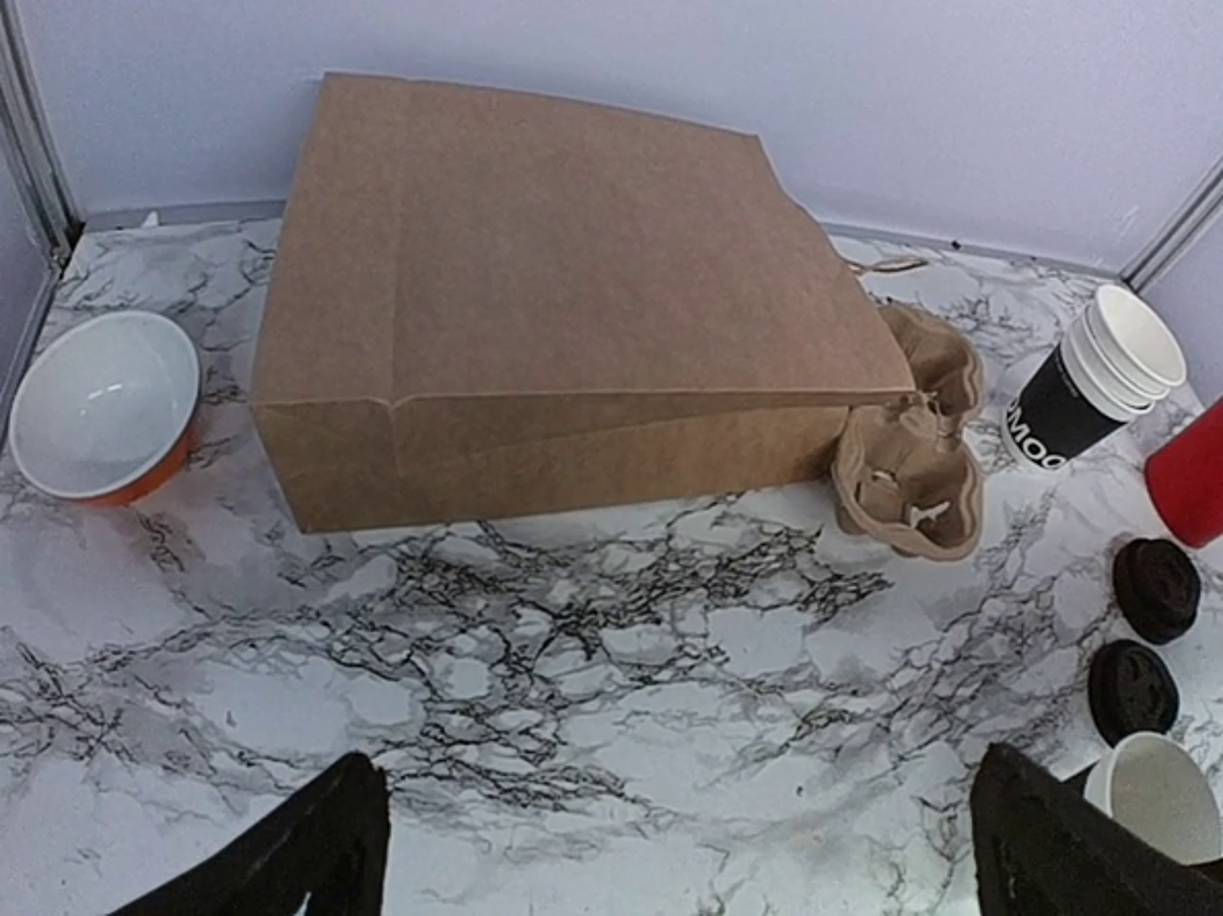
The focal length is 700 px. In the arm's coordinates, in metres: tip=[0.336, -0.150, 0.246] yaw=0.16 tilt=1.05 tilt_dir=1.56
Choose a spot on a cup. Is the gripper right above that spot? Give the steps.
Cup: pixel (1145, 783)
Spot straight below the gripper: (535, 831)
Offset right in the picture ≈ 0.265 m
Offset up in the picture ≈ -0.007 m (measured in the arm's xy plane; from this camera angle, the point appears above the landing spot)
Picture right, in the arm's axes = (cos(yaw), sin(yaw)) = (cos(0.16), sin(0.16)) = (0.987, 0.159)
Picture up, in the arm's axes = (-sin(yaw), cos(yaw)) = (-0.159, 0.987)
Move = offset right * picture right + offset up * picture up = 0.265 * (0.987, 0.159) + (-0.007) * (-0.159, 0.987) = (0.263, 0.035) m
Goal = tip + move = (0.336, -0.150) + (0.263, 0.035) = (0.599, -0.115) m
Length of the move = sqrt(0.263^2 + 0.035^2) = 0.265 m
Lined up (within 0.02 m)? 0.265 >= 0.02, so no
